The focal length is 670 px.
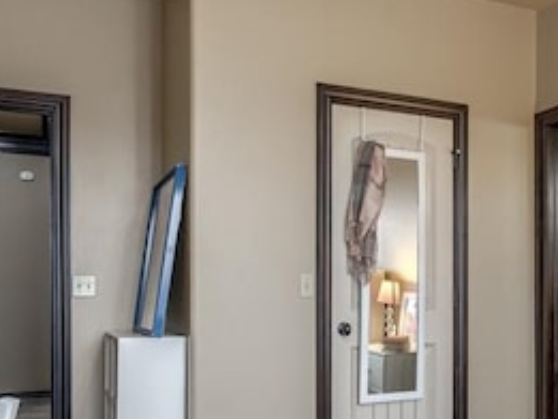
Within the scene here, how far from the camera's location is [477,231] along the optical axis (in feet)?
12.2

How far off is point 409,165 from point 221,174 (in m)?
1.06

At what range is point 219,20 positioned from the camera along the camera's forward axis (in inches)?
131

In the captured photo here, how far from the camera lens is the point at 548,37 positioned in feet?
12.9

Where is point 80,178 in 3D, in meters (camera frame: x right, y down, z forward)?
(-1.04, -0.14, 3.73)

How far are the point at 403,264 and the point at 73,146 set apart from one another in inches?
73.3

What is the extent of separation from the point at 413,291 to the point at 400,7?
1531 millimetres

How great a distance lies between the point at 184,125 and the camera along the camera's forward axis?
11.0 ft

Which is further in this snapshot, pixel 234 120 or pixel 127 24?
pixel 127 24

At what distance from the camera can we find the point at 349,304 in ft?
11.2

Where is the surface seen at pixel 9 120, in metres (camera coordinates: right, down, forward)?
(-2.42, -0.76, 6.53)

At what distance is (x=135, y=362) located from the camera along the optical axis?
3.05m

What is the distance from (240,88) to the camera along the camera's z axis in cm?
332

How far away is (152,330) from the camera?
10.6 feet

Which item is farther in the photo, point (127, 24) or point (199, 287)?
point (127, 24)

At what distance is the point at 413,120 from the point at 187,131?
1225 mm

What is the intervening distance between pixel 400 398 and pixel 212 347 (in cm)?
108

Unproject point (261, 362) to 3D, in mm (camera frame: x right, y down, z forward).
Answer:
(-76, 746, 3179)

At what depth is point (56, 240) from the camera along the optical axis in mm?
3623

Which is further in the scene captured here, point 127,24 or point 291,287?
point 127,24

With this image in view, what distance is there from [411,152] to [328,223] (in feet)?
2.14
